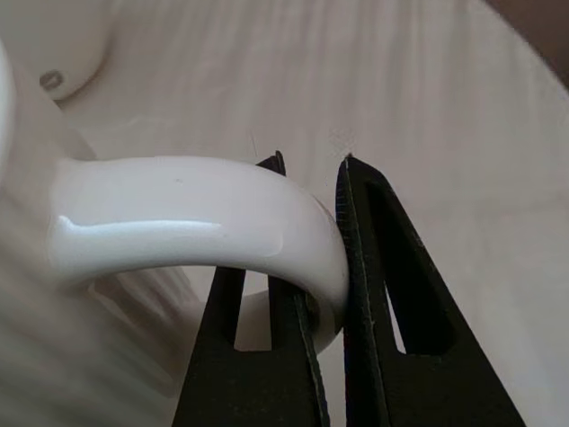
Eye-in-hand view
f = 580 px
[INFO] farther one between the point at [529, 271] and the point at [336, 136]: The point at [336, 136]
[INFO] closer one (the point at [33, 2], the point at [244, 101]): The point at [33, 2]
[INFO] the point at [419, 149] camera range: 9 in
